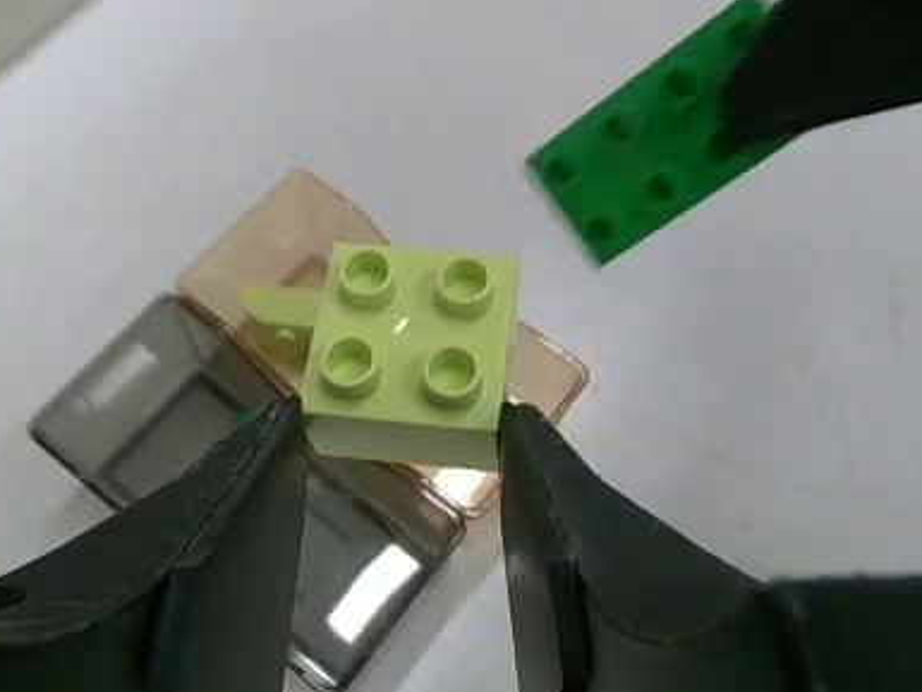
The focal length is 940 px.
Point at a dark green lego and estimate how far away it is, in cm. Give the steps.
Pixel: (645, 156)
Endpoints: (637, 74), (721, 185)
Apparent size = √((721 − 637)² + (185 − 74)²) = 139 px
Actual size ≈ 3.0 cm
Depth = focal length × actual size / apparent size = 940 × 3.0 / 139 = 20.3 cm
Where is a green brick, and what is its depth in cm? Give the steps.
Pixel: (405, 379)
Endpoints: (399, 462), (417, 249)
Apparent size = √((417 − 399)² + (462 − 249)²) = 214 px
Actual size ≈ 3.4 cm
Depth = focal length × actual size / apparent size = 940 × 3.4 / 214 = 14.9 cm
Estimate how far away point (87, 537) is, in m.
0.091
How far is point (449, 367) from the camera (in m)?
0.144
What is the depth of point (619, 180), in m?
0.207
